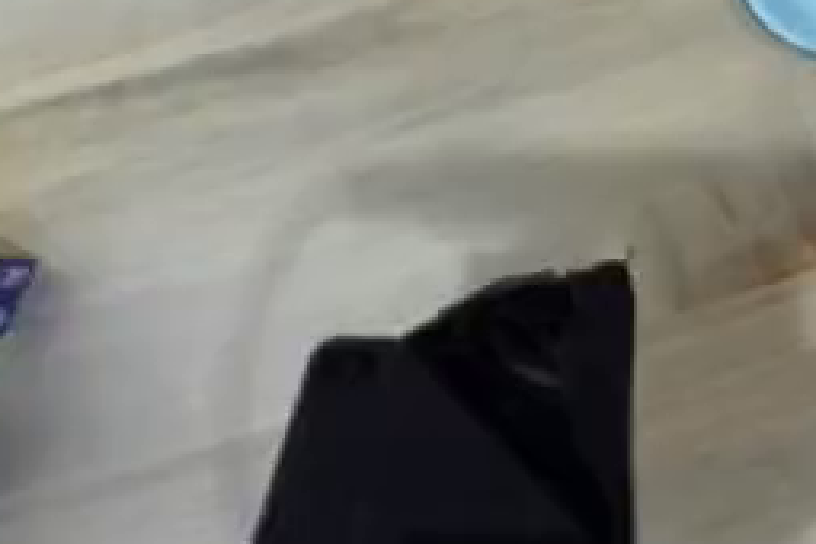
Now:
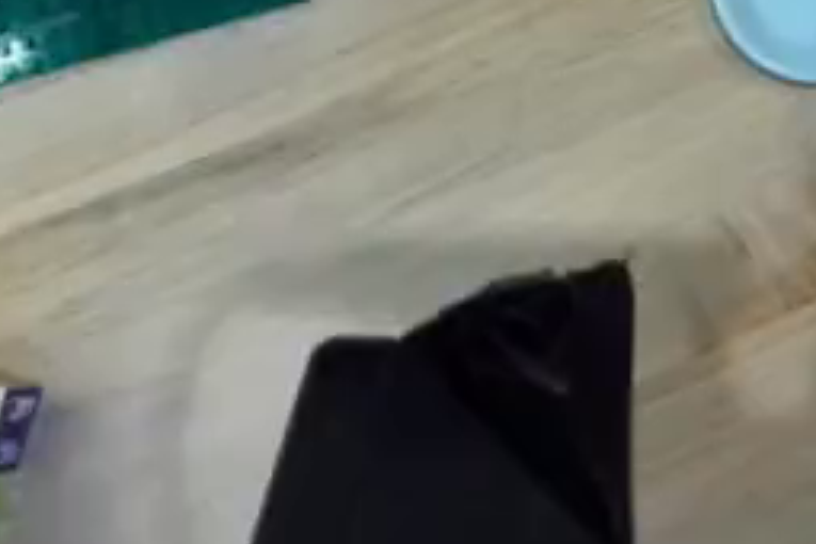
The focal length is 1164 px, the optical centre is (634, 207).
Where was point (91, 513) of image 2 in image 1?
[69, 384]
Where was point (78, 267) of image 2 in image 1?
[82, 147]
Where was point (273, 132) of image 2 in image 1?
[283, 39]
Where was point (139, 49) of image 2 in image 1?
out of view
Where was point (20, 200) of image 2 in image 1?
[34, 75]
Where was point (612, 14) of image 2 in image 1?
out of view
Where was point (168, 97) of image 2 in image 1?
out of view
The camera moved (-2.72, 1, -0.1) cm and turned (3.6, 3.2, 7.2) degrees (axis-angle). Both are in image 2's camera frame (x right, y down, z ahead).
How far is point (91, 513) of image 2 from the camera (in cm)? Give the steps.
Same point in image 1: (69, 384)
Lens distortion: small
With the camera's turn undone = (69, 384) rotated by (-3.6, -3.2, -7.2) degrees = (11, 543)
Disparity in x = 11 - 91 = -80 px
Pixels from centre = 11 - 634 = -623 px
Depth = (focal length · move right - pixels from centre · move ahead) / disparity = (1164 · (-2.72) - (-623) · (-0.1)) / (-80) = (-3166.08 - 62.3) / (-80) = -3228.38 / (-80) = 40.4 cm
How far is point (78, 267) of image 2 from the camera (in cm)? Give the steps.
Same point in image 1: (82, 147)
Lens distortion: small
With the camera's turn undone = (82, 147) rotated by (-3.6, -3.2, -7.2) degrees = (1, 295)
Disparity in x = 1 - 78 = -77 px
Pixels from centre = 1 - 634 = -633 px
Depth = (focal length · move right - pixels from centre · move ahead) / disparity = (1164 · (-2.72) - (-633) · (-0.1)) / (-77) = (-3166.08 - 63.3) / (-77) = -3229.38 / (-77) = 41.9 cm
